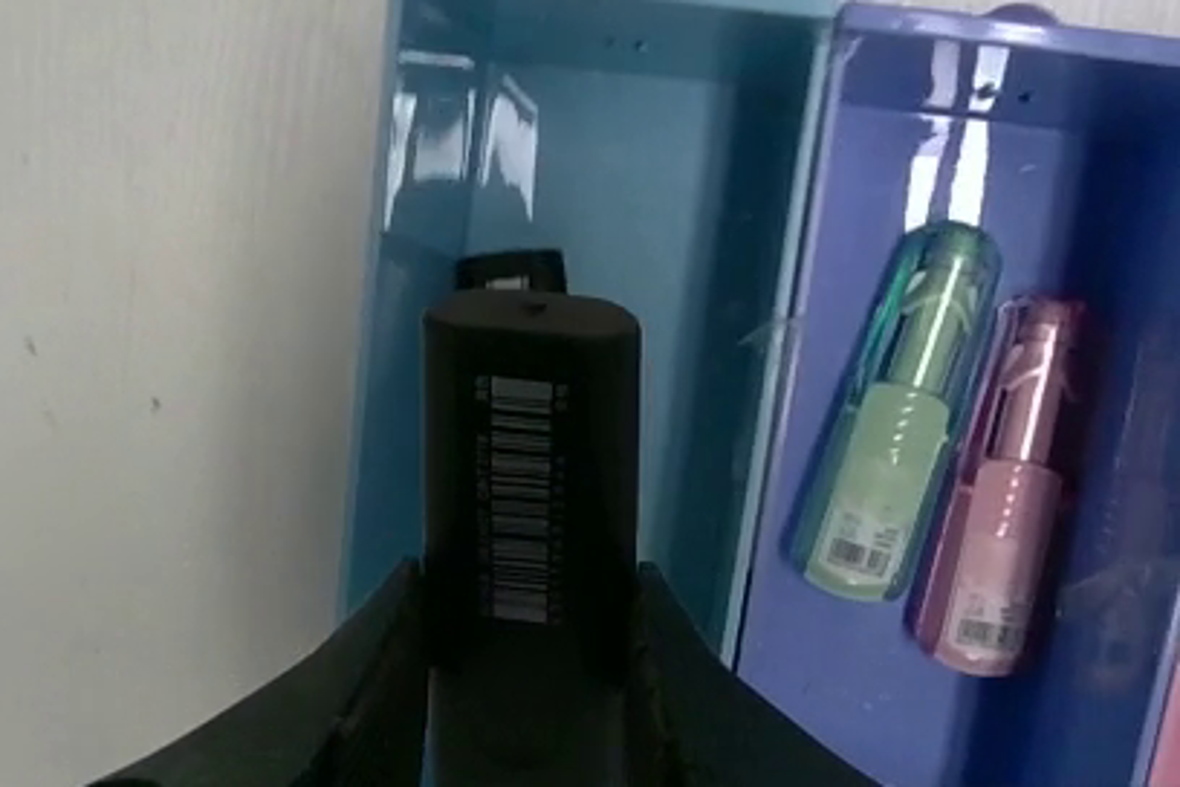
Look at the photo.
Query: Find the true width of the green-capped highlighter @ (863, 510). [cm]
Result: Around 2.4 cm, I'd say.
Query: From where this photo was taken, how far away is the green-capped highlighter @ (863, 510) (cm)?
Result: That's 24.9 cm.
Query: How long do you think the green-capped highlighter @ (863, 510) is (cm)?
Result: About 8.4 cm.
